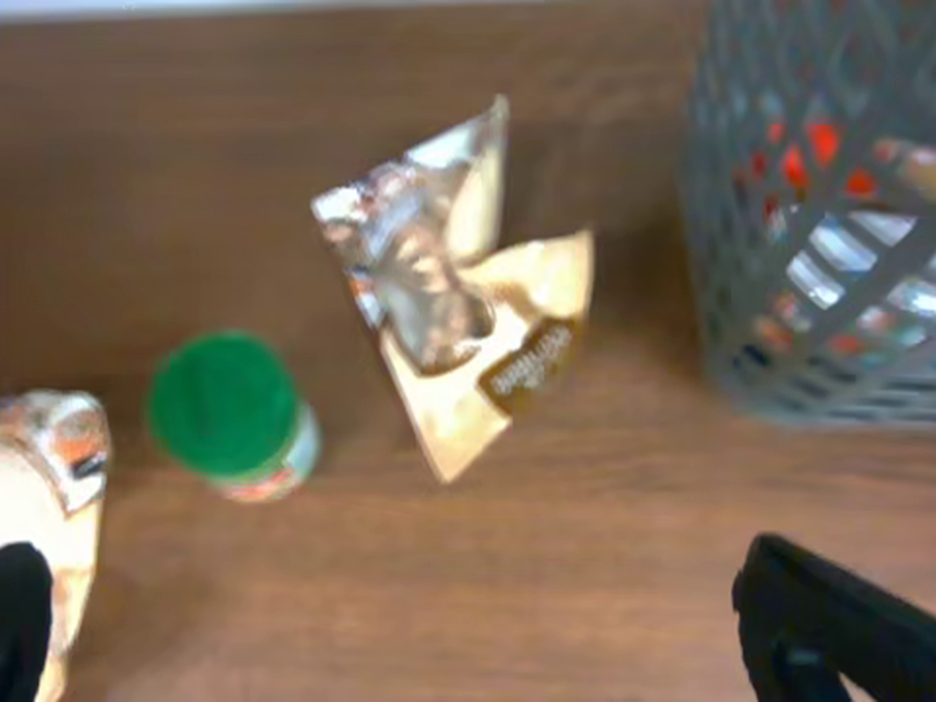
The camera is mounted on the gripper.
1. To slide the green-lidded jar toward the centre of the photo, which side of it should you push on, left or right?
Left
2. Where should a robot be, right or left of the green-lidded jar, to pull it away from the side edge of the picture it's nearest?
Right
